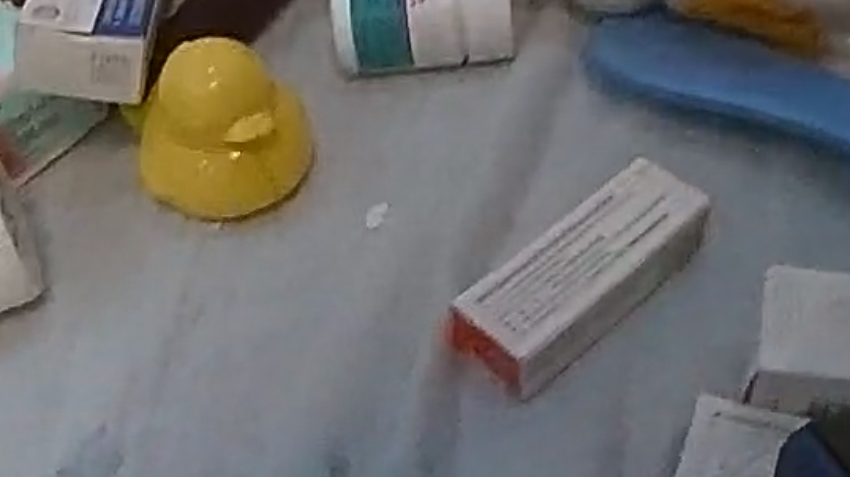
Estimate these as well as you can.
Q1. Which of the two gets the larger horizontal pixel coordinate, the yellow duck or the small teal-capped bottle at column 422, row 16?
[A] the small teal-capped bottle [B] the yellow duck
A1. A

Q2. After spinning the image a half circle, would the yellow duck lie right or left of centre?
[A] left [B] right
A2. B

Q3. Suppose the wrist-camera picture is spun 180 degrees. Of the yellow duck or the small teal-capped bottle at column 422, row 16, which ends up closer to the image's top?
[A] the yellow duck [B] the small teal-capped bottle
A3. A

